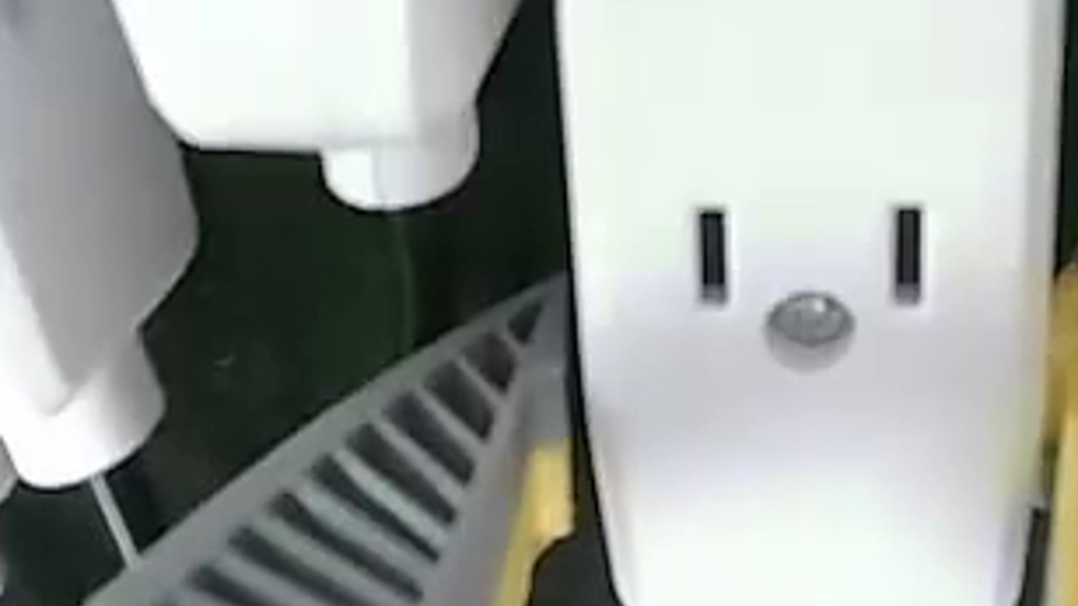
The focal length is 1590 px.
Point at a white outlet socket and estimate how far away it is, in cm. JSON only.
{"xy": [806, 173], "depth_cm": 10.5}
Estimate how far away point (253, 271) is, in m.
0.150
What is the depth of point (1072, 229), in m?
0.136
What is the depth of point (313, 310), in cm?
15.1
